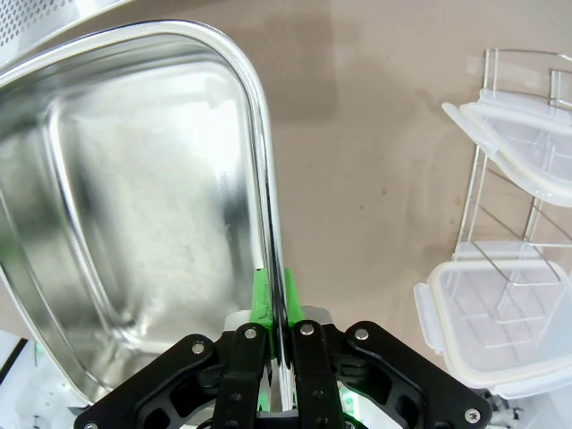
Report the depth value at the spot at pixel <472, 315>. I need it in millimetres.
Approx. 251 mm
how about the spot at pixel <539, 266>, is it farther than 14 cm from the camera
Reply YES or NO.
YES
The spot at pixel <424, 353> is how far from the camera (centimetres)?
Approx. 38.8 cm
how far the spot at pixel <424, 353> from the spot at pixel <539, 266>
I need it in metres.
Approx. 0.190 m
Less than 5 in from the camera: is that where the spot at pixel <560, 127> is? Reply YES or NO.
NO
